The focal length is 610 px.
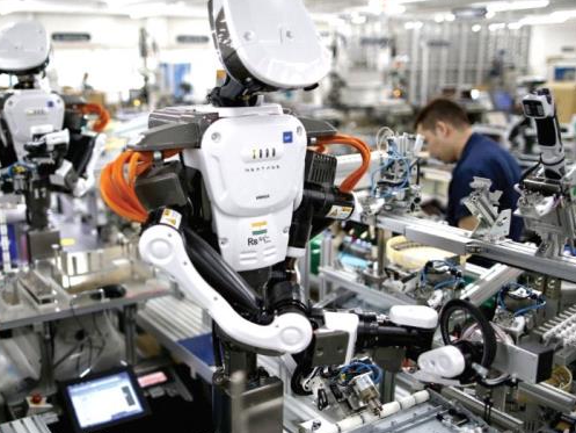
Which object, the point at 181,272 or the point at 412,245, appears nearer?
the point at 181,272

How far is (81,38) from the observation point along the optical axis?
39.1ft

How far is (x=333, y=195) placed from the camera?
2.27m

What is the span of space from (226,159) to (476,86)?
47.1ft

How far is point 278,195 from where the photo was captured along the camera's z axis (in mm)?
2036

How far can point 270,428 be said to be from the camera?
6.75 ft

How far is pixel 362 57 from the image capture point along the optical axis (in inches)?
538

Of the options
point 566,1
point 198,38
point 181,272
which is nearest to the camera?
point 181,272

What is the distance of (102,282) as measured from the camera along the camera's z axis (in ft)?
12.3

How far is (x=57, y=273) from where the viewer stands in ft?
12.7

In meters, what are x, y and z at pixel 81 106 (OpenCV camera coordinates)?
(-1.50, -0.80, 4.39)

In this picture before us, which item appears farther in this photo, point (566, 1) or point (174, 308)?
point (566, 1)

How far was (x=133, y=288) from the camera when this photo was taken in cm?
369

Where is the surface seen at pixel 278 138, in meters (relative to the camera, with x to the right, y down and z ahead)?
(-0.03, -0.26, 2.01)

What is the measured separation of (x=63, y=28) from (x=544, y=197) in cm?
1671

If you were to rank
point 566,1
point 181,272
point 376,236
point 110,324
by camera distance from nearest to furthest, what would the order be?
point 181,272 → point 376,236 → point 110,324 → point 566,1

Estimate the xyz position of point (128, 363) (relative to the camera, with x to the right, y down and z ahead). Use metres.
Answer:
(-0.94, 0.87, 3.59)

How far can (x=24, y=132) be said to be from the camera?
398 cm

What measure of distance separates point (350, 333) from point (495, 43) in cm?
1632

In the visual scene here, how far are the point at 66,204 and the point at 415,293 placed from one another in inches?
234

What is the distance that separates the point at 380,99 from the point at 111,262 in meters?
9.79

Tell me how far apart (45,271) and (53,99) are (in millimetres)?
1155
